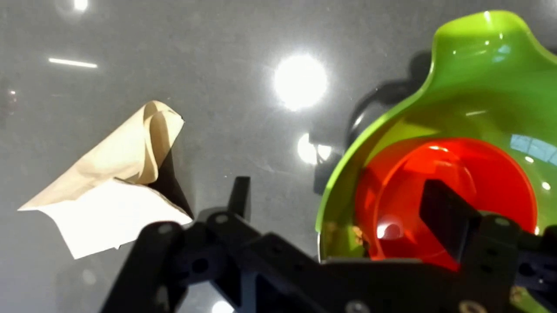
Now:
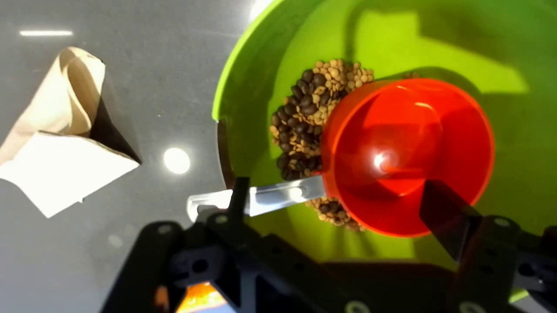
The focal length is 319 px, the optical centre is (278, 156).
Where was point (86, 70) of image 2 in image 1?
[164, 123]
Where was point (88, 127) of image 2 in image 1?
[155, 178]
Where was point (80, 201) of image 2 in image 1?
[116, 247]
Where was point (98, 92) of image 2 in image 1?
[169, 145]
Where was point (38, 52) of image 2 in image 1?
[121, 100]
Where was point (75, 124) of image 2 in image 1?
[144, 173]
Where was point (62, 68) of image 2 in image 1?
[145, 119]
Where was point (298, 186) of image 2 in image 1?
hidden
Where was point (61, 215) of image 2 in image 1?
[90, 259]
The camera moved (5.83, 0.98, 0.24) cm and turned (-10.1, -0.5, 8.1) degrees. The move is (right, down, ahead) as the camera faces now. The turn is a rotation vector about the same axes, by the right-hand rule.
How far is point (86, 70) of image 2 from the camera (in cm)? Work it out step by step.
Match in image 1: (164, 123)
Lens distortion: small
Without the rotation = (164, 123) rotated by (10.1, 0.5, -8.1) degrees = (156, 82)
Shift in x = 156 − 86 = 70 px
Pixels from centre = 156 − 278 = -122 px
Depth = (focal length × move right − pixels from centre × move ahead) / shift = (319 × 5.83 − (-122) × 0.24) / 70 = (1859.77 − (-29.28)) / 70 = 1889.05 / 70 = 27.0 cm
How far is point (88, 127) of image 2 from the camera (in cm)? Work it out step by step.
Match in image 1: (155, 178)
Lens distortion: small
Without the rotation = (155, 178) rotated by (10.1, 0.5, -8.1) degrees = (159, 139)
Shift in x = 159 − 88 = 71 px
Pixels from centre = 159 − 278 = -119 px
Depth = (focal length × move right − pixels from centre × move ahead) / shift = (319 × 5.83 − (-119) × 0.24) / 71 = (1859.77 − (-28.56)) / 71 = 1888.33 / 71 = 26.6 cm
